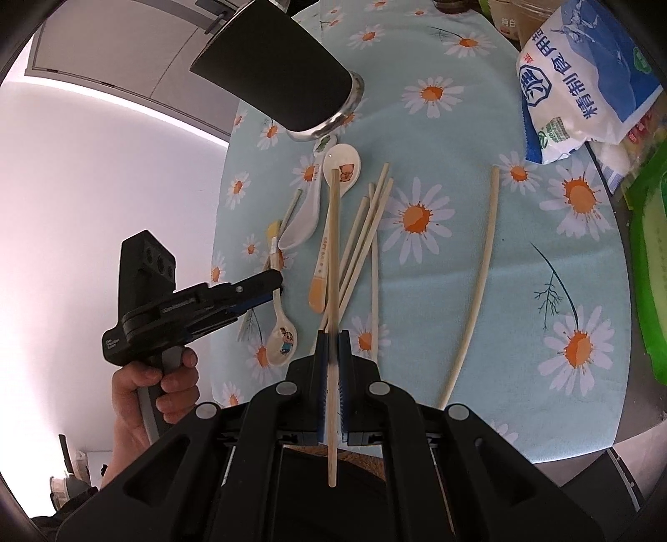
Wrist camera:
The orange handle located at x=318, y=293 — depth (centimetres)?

22.3 cm

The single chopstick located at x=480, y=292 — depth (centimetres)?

15.2 cm

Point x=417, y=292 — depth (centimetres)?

17.9 cm

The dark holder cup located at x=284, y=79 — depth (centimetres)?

18.7 cm

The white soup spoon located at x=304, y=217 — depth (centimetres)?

25.6 cm

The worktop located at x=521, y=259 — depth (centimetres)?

13.5 cm

